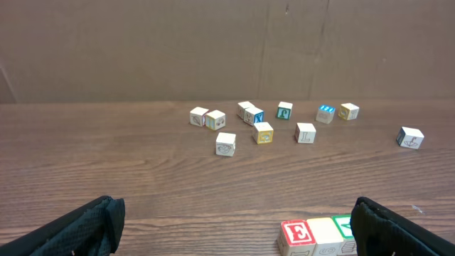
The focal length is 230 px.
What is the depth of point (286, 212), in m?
0.30
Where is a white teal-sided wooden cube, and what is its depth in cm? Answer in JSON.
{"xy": [409, 138], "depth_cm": 43.8}
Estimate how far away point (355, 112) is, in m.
0.53
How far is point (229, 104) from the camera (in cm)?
60.5
